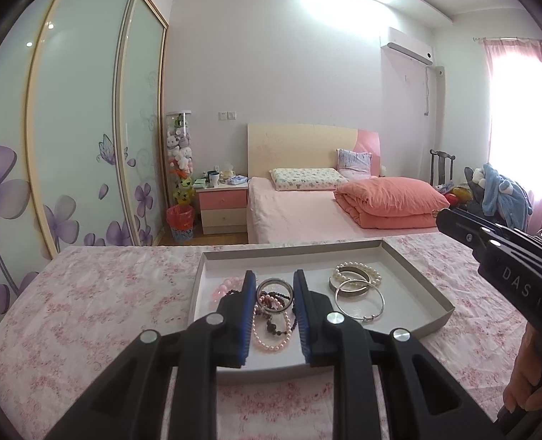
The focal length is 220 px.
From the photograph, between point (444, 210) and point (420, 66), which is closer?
point (444, 210)

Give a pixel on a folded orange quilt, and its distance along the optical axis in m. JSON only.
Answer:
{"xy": [390, 202], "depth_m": 1.111}

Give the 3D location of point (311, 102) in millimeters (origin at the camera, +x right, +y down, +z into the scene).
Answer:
(410, -1221, 2013)

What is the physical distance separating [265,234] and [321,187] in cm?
88.7

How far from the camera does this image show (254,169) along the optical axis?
211.7 centimetres

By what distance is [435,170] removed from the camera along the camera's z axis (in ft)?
6.859

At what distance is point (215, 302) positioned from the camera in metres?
0.265

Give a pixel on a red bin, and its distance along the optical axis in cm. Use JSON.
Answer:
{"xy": [179, 221], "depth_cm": 179.9}

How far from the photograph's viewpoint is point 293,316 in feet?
0.828

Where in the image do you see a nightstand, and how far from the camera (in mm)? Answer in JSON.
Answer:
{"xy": [224, 209], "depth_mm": 1944}

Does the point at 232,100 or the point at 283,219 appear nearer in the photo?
the point at 283,219

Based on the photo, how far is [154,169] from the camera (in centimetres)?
180.0

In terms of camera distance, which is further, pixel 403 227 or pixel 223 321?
pixel 403 227

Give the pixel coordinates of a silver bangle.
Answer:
(274, 290)

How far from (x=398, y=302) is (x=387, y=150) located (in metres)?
2.593

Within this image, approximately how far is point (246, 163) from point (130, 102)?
4.217 feet

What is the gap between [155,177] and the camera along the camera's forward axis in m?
1.822

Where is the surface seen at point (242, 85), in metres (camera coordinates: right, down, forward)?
(-0.284, -1.330, 1.857)

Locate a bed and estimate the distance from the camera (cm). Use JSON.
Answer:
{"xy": [311, 216], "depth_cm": 134.5}

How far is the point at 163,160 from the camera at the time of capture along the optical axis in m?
1.959

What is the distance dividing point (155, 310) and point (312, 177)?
1.751 metres

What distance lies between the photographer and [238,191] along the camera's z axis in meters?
1.898

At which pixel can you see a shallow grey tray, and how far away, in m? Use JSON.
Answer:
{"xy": [424, 282], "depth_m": 0.261}
